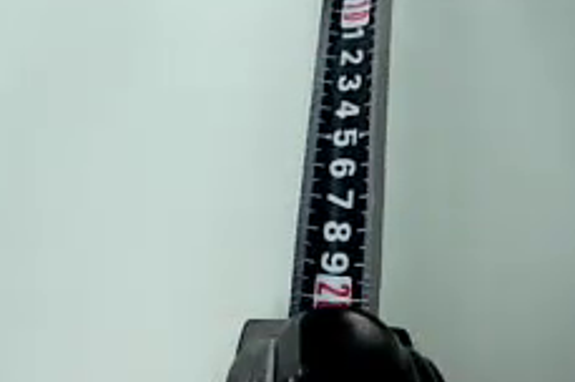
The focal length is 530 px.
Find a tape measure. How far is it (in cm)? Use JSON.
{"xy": [345, 177], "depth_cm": 15.8}
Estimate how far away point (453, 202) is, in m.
0.17
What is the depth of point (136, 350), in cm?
14.4
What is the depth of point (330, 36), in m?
0.17
